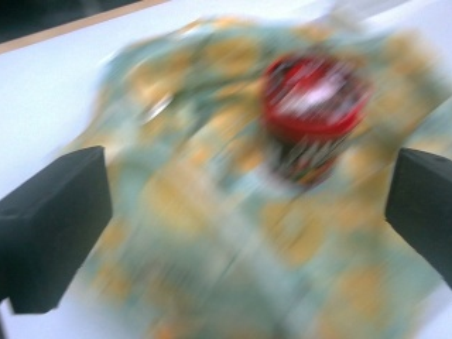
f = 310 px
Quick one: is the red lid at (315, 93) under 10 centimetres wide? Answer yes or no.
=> Yes.
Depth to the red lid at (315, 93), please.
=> Roughly 188 millimetres.
